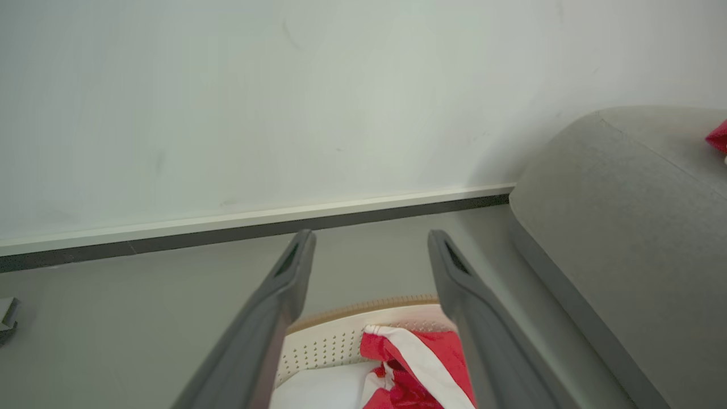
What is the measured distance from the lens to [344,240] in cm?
60.3

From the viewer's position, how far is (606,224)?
395mm

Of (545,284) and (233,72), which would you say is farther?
(545,284)

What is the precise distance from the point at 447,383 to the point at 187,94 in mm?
479

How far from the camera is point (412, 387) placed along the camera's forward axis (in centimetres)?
32.9

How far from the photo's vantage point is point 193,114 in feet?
1.252

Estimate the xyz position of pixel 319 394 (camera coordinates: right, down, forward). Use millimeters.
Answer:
(-56, 225, 346)

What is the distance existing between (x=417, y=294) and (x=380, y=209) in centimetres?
20.4

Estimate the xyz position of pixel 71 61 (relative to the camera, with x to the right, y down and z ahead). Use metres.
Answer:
(-0.340, -0.181, 0.299)

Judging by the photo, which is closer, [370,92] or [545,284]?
[370,92]

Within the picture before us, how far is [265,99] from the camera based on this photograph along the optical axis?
397 millimetres

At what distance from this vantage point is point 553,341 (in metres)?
0.491

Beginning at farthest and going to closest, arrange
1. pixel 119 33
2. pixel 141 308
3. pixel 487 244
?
pixel 487 244 > pixel 141 308 > pixel 119 33

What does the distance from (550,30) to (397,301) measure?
0.504m

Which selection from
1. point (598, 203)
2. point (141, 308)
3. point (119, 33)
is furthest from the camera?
point (141, 308)

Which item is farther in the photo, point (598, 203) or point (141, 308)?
point (141, 308)

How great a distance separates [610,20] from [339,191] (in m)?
0.576

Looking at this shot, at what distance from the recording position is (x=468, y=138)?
561mm

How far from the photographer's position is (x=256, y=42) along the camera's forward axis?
34.5 centimetres

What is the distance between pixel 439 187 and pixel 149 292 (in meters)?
0.603

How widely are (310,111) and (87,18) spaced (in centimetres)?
27.1

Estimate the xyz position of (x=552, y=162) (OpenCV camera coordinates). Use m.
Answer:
(0.329, -0.095, 0.475)

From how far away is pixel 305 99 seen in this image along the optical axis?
1.354 feet
